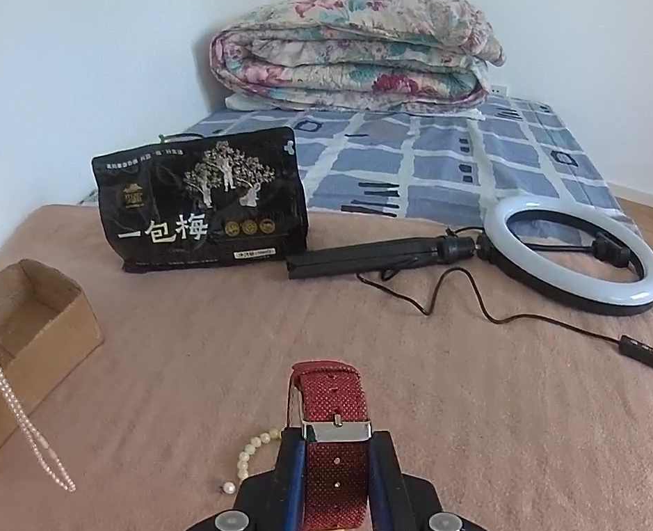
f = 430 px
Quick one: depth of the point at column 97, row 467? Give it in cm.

I'd estimate 27.2 centimetres.

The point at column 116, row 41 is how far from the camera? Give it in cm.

Depth: 76.3 centimetres.

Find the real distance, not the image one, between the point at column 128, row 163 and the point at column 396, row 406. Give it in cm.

I'd say 37.4 centimetres.

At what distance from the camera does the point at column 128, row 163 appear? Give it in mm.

Maybe 433 millimetres.

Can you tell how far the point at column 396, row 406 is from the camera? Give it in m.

It's 0.316 metres away.

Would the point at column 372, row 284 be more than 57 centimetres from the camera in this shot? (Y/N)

N

